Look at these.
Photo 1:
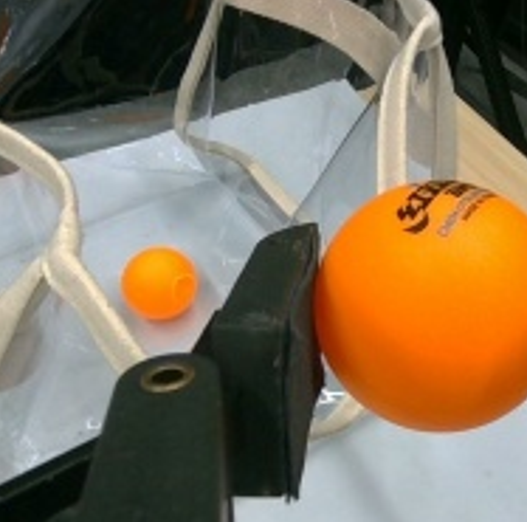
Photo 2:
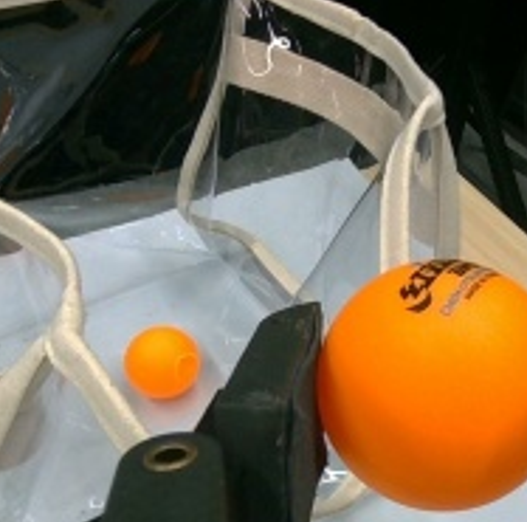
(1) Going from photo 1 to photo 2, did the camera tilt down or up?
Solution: up
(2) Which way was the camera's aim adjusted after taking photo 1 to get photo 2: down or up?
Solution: up
